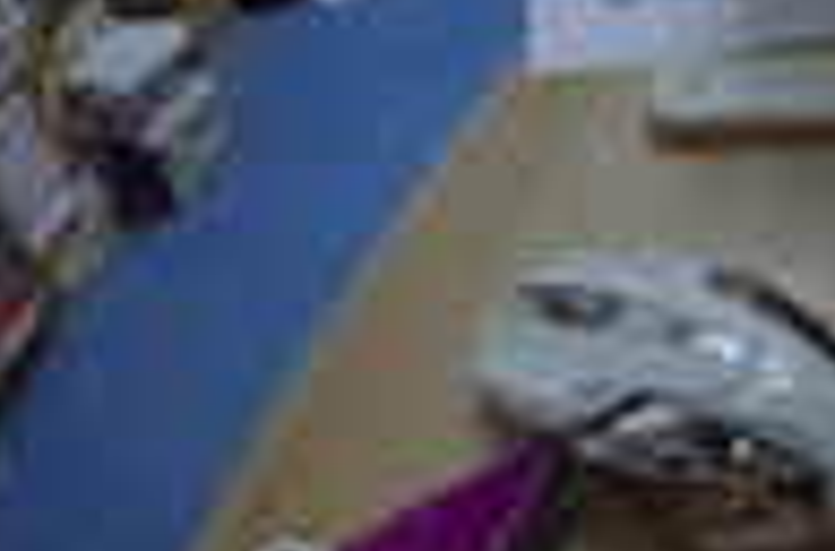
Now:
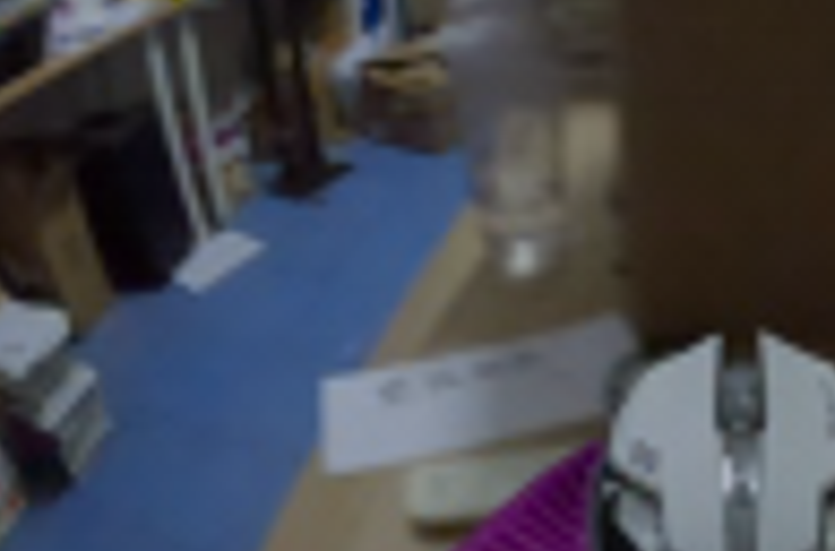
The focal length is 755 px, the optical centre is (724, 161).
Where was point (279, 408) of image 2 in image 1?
[414, 117]
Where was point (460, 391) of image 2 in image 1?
[705, 0]
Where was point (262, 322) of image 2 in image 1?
[403, 34]
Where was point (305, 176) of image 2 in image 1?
out of view
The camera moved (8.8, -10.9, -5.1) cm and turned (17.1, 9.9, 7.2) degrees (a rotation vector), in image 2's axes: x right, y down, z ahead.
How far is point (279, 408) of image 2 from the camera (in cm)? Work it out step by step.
Match in image 1: (414, 117)
Lens distortion: too large to triangulate
Depth ≈ 138.0 cm
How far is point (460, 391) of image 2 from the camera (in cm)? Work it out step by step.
Match in image 1: (705, 0)
Lens distortion: too large to triangulate
Depth ≈ 44.9 cm
